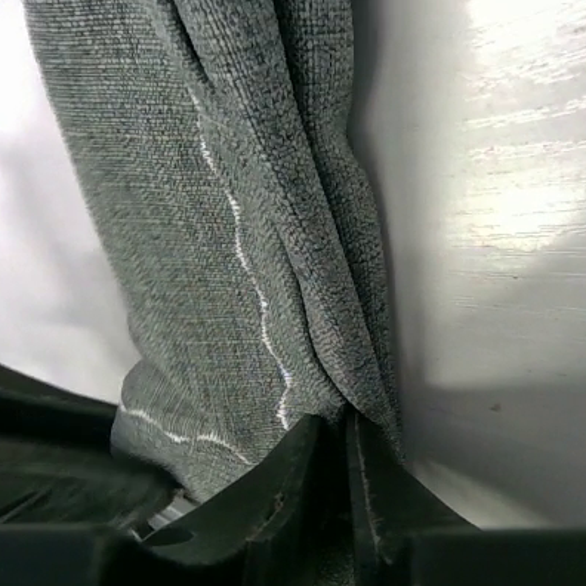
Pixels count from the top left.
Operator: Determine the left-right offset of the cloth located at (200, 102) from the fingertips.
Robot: left by 24 millimeters
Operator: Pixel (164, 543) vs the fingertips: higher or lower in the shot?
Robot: lower
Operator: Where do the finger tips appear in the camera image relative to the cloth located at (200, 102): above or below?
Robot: below
